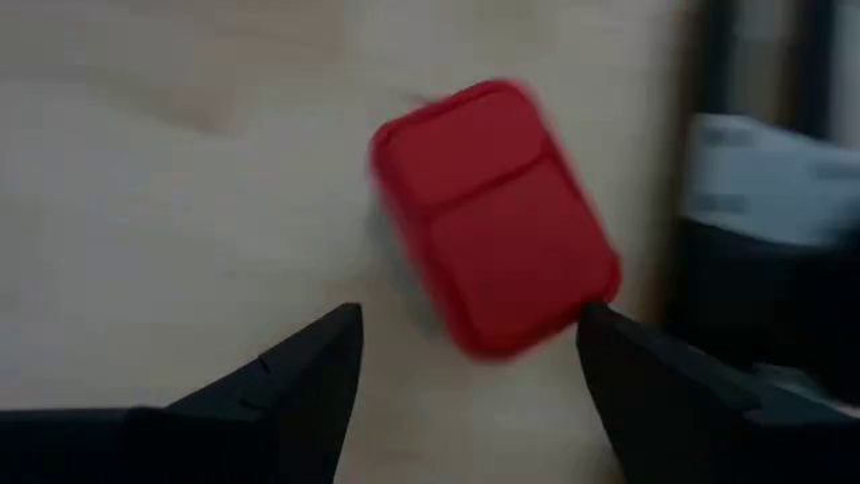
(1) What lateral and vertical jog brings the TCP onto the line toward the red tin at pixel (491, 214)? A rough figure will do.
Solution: Right: 0 cm, up: 2 cm.
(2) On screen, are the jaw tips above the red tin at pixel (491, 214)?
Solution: No.
